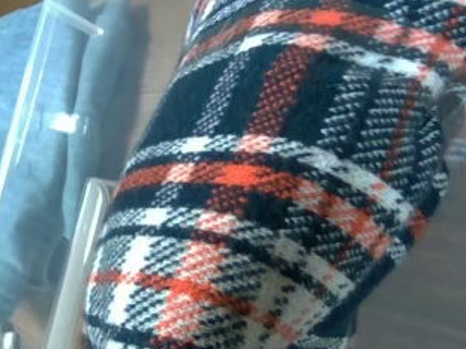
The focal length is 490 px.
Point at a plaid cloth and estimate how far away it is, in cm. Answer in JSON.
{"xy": [304, 146], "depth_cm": 7.6}
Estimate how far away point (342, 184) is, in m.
0.075
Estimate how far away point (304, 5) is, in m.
0.088
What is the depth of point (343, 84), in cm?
7.9
